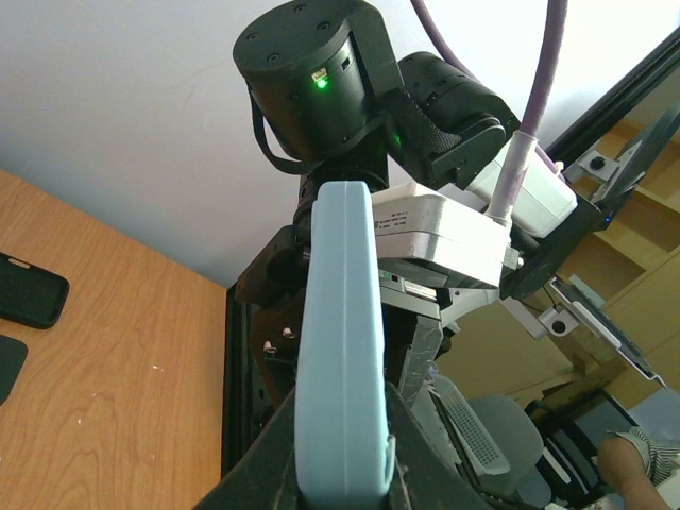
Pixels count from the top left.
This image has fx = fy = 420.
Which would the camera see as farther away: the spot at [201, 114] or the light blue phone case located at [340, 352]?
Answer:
the spot at [201, 114]
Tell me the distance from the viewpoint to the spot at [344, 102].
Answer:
approximately 20.4 centimeters
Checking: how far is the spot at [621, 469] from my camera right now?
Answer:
approximately 90.4 centimeters
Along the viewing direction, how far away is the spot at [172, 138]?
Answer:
approximately 61.2 centimeters
